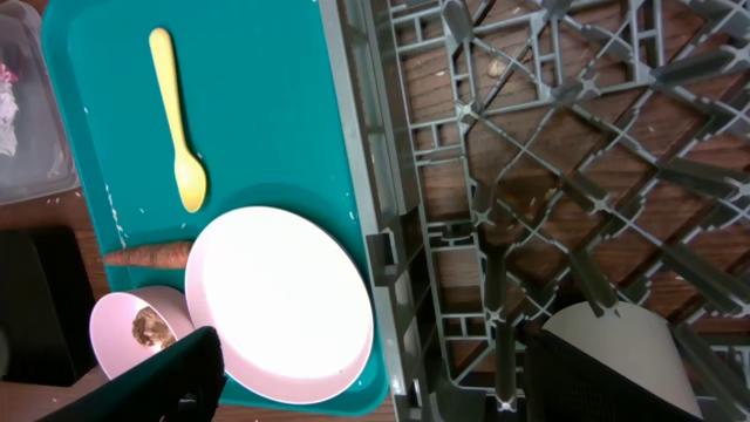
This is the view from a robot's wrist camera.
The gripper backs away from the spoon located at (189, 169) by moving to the right.
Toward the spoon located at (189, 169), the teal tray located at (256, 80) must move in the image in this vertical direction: down.
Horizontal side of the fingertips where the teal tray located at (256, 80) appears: left
